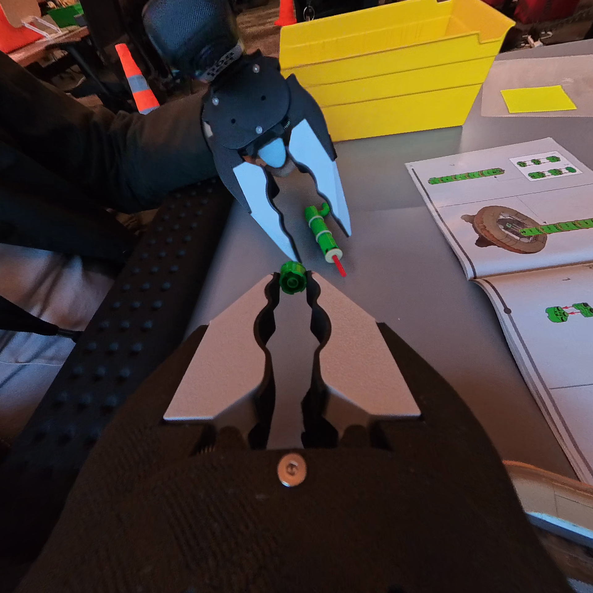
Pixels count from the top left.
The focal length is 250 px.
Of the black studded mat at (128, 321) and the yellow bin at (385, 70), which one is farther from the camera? the yellow bin
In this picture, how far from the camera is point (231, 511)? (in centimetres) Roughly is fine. 4 centimetres
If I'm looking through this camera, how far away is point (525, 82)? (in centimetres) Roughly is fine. 40 centimetres
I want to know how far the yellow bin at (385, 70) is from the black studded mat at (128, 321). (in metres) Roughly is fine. 0.40 metres
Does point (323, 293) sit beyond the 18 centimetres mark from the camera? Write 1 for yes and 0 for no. 0
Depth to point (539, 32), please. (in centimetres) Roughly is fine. 212 centimetres
